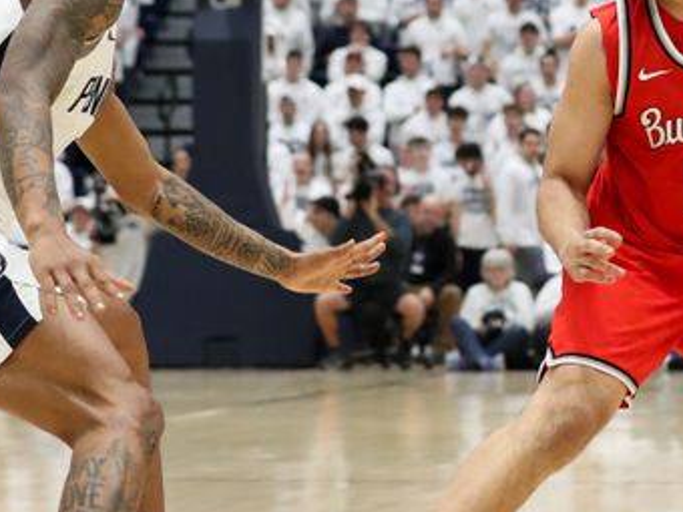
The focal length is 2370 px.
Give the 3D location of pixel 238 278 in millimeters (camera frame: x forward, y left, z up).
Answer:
(16916, 730, -157)

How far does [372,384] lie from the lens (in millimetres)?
15128

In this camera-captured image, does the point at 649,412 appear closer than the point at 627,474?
No

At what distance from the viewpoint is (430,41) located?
19943mm

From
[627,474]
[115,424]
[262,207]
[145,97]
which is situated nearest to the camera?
[115,424]

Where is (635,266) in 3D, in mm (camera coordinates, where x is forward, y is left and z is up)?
(5289, -658, -22)

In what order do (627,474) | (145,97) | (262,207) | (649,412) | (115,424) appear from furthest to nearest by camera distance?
(145,97), (262,207), (649,412), (627,474), (115,424)

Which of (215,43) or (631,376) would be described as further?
(215,43)

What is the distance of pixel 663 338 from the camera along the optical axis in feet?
17.0

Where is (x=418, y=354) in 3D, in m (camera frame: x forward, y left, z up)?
(17.18, -0.56, -0.71)

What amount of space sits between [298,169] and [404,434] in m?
7.09

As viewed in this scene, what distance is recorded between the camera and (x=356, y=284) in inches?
668

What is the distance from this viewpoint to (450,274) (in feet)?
56.3

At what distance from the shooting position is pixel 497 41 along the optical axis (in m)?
19.8

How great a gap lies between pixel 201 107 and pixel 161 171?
11572mm

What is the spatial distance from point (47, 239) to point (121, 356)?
0.66 metres

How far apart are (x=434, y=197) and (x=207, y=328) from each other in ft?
6.48

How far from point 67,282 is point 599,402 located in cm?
141

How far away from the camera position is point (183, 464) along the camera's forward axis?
10022mm

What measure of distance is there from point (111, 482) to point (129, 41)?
1640 cm

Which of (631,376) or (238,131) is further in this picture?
(238,131)

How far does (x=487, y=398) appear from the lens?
44.8 ft

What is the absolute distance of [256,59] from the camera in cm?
1691
